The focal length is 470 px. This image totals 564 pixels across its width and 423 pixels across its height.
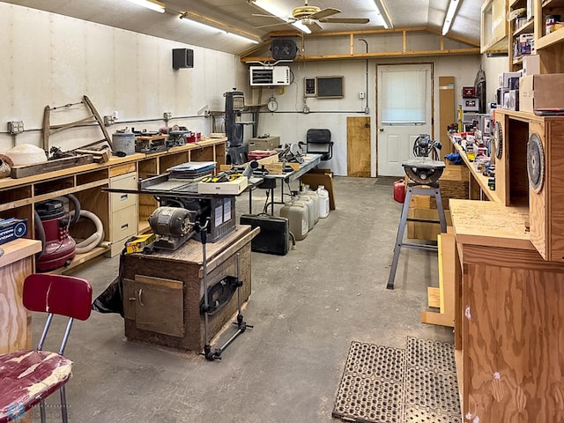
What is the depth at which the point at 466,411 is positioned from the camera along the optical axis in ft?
5.95

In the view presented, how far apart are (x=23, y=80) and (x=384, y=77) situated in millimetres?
6794

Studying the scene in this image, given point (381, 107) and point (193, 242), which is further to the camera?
point (381, 107)

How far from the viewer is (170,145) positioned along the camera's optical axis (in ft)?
19.1

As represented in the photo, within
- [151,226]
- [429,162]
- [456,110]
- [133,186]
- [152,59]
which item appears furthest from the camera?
[456,110]

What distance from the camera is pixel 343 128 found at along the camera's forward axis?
9719 millimetres

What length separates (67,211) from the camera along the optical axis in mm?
4309

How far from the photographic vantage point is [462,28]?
24.7 ft

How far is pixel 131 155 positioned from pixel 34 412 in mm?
3149

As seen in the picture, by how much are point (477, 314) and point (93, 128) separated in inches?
190

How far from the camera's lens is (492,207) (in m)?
2.29

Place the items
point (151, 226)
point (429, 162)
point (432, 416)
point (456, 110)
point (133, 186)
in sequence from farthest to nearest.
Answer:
point (456, 110), point (133, 186), point (429, 162), point (151, 226), point (432, 416)

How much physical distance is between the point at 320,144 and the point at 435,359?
7.38 m

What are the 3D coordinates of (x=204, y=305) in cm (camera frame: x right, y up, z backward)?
(-46, -56, -278)

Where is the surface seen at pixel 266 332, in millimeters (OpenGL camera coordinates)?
(-103, -810, -3133)

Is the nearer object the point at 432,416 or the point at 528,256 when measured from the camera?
the point at 528,256

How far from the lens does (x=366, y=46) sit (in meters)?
9.23

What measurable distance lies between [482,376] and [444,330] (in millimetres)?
1366

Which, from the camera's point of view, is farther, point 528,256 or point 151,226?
point 151,226

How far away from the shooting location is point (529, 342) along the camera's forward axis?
172cm

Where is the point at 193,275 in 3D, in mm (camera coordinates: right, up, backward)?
(-517, -373, -2736)

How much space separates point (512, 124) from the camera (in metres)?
2.44

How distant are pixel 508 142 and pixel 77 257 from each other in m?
3.65
